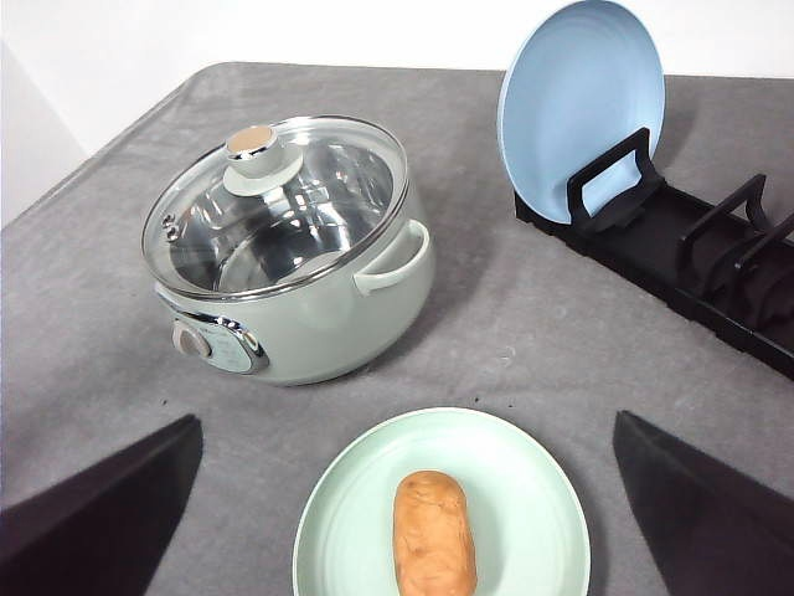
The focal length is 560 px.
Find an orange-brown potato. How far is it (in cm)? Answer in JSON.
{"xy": [434, 545], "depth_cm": 35.3}
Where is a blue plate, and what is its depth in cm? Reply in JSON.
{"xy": [583, 86], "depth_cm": 54.1}
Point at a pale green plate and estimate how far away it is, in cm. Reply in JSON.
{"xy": [525, 509], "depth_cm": 39.8}
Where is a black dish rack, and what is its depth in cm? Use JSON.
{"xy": [699, 276], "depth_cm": 48.3}
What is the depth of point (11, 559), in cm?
7.1
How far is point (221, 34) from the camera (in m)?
1.032
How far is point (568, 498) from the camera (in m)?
0.385
